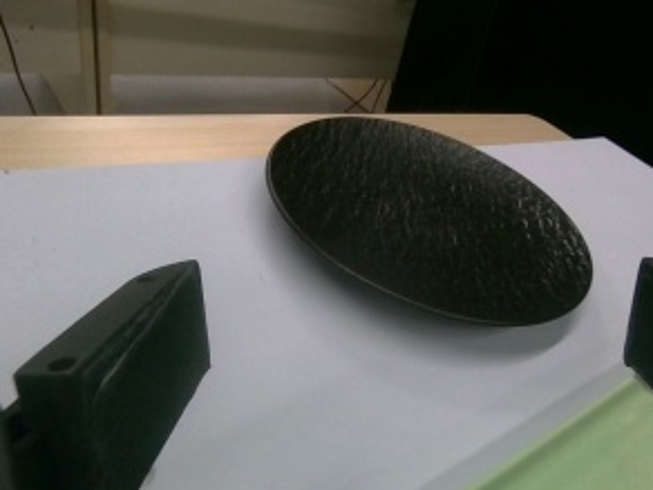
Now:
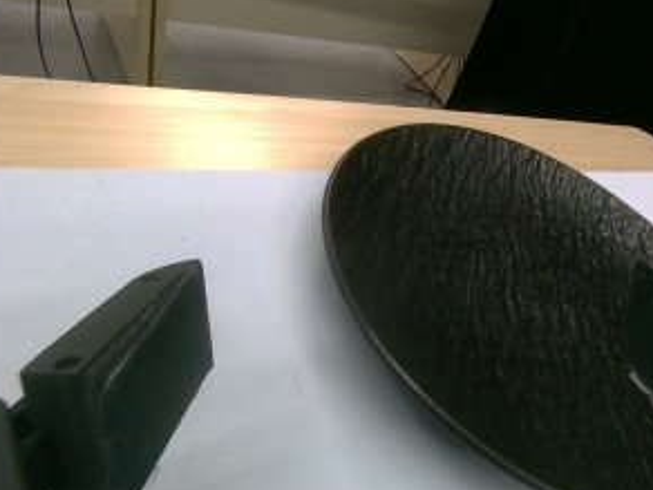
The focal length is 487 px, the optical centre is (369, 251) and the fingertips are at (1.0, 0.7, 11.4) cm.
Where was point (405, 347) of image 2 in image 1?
[332, 249]
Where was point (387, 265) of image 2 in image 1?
[315, 206]
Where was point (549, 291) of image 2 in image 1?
[437, 219]
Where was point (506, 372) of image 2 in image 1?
[402, 263]
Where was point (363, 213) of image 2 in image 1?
[295, 176]
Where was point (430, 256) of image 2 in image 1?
[347, 201]
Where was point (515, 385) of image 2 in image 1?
[408, 269]
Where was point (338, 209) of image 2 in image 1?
[276, 172]
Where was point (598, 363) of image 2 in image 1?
[471, 258]
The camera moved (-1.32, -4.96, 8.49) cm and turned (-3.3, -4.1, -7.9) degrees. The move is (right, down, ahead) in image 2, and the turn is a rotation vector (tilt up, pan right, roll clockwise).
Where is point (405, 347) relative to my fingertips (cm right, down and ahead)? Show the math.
Match in image 1: (332, 249)
Lens distortion: small
Without the rotation = (332, 249) rotated by (3.3, 4.1, 7.9) degrees = (369, 218)
Shift in y = 218 − 347 = -129 px
Pixels from centre = 218 − 251 = -33 px
Depth = (focal length × move down − pixels from centre × move ahead) / shift = (487 × (-4.96) − (-33) × 8.49) / (-129) = (-2415.52 − (-280.17)) / (-129) = -2135.35 / (-129) = 16.6 cm
Right of the camera = (x − centre x) × depth / focal length = (405 − 369) × 16.6 / 487 = 1.2 cm
Down from the camera = (y − centre y) × depth / focal length = (347 − 251) × 16.6 / 487 = 3.3 cm
Offset = (right, down, depth) − fingertips = (1.2, 3.3, 16.6) − (1.0, 0.7, 11.4) = (0.2, 2.6, 5.2) cm
If I closed now, would that point be between the fingertips? no
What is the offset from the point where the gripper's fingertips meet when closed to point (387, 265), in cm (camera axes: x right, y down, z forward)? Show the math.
Match in image 1: (315, 206)
Lens distortion: small
Without the rotation = (315, 206) rotated by (3.3, 4.1, 7.9) degrees = (358, 173)
Shift in y = 173 − 265 = -92 px
Pixels from centre = 173 − 251 = -78 px
Depth = (focal length × move down − pixels from centre × move ahead) / shift = (487 × (-4.96) − (-78) × 8.49) / (-92) = (-2415.52 − (-662.22)) / (-92) = -1753.3 / (-92) = 19.1 cm
Right of the camera = (x − centre x) × depth / focal length = (387 − 369) × 19.1 / 487 = 0.7 cm
Down from the camera = (y − centre y) × depth / focal length = (265 − 251) × 19.1 / 487 = 0.5 cm
Offset = (right, down, depth) − fingertips = (0.7, 0.5, 19.1) − (1.0, 0.7, 11.4) = (-0.3, -0.2, 7.7) cm
If I closed now, would that point be between the fingertips? no
